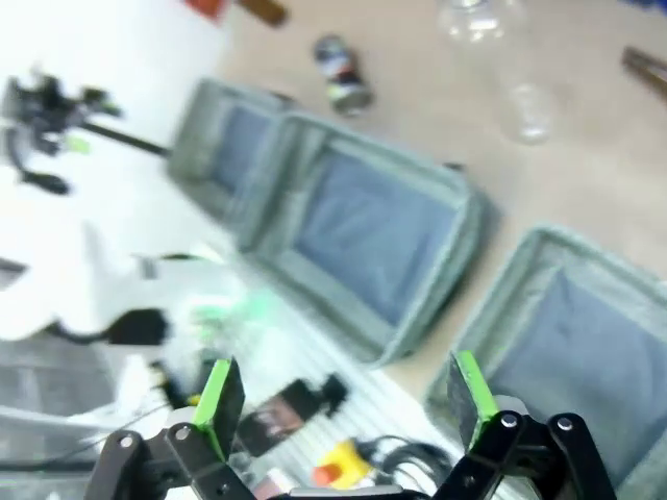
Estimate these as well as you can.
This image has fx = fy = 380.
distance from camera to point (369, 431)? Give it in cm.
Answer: 62.8 centimeters
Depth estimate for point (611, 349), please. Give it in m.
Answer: 0.300 meters
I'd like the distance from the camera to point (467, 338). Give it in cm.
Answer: 33.3 centimeters
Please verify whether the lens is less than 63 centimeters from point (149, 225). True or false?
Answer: false
